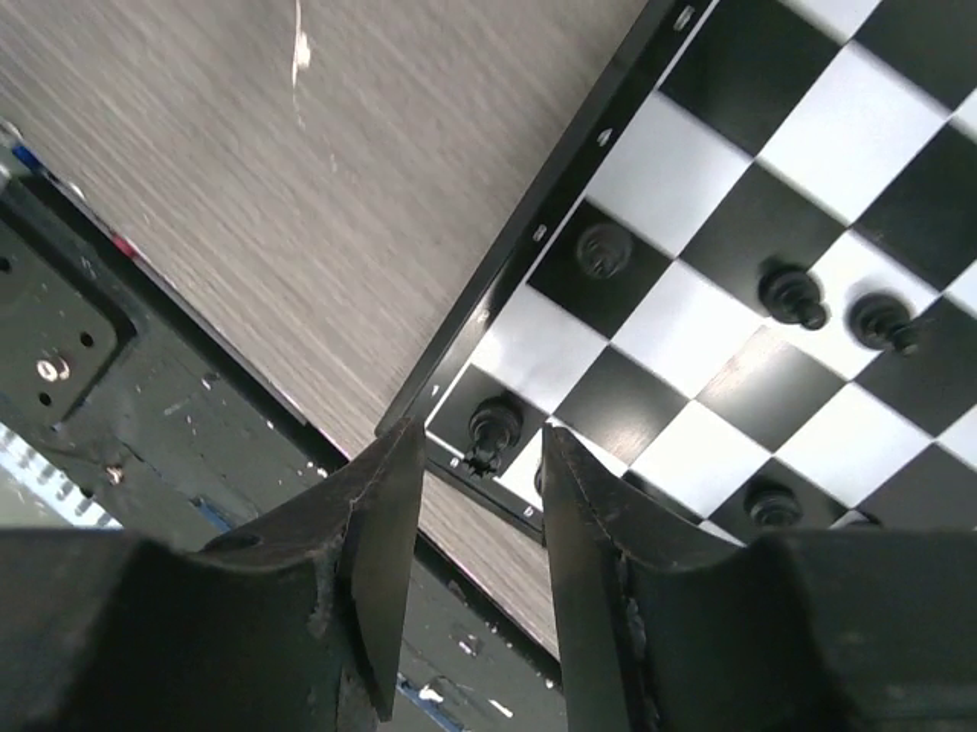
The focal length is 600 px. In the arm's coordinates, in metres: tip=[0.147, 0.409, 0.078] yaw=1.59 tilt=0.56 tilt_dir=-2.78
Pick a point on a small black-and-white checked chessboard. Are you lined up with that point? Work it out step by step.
Small black-and-white checked chessboard: pixel (805, 133)
Where the gripper would land: (512, 372)
Error right in the image: about 0.075 m
Error up in the image: about 0.073 m
Image right, in the arm's axes = (cos(yaw), sin(yaw)) = (cos(1.59), sin(1.59)) = (-0.019, 1.000)
Image up, in the arm's axes = (-sin(yaw), cos(yaw)) = (-1.000, -0.019)
Move = error right * image right + error up * image up = 0.075 * (-0.019, 1.000) + 0.073 * (-1.000, -0.019) = (-0.074, 0.074) m
Target = tip + move = (0.147, 0.409) + (-0.074, 0.074) = (0.073, 0.483) m
Distance to move = sqrt((-0.074)^2 + 0.074^2) = 0.105 m
Lined up (within 0.02 m)? 0.105 >= 0.02, so no
